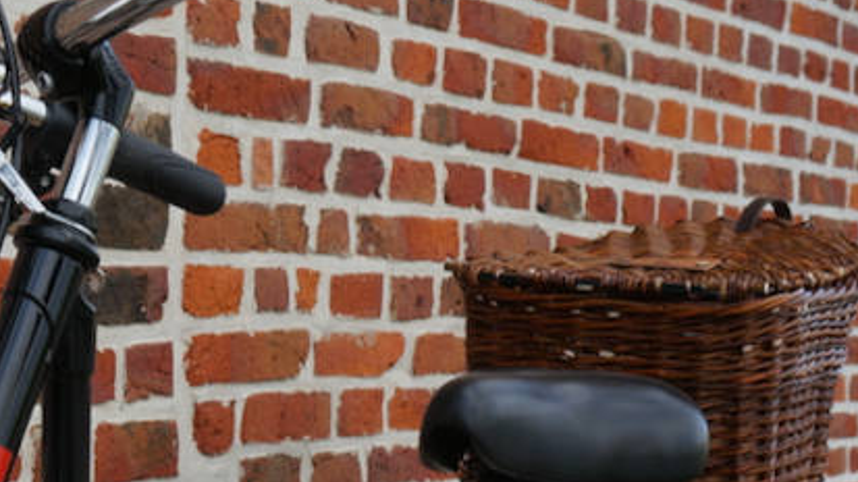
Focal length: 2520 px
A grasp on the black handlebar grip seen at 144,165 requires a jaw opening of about 0.03 m.
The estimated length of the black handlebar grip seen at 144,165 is 0.13 m.
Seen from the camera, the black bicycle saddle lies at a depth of 2.05 m.
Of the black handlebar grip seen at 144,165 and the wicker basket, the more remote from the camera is the wicker basket.
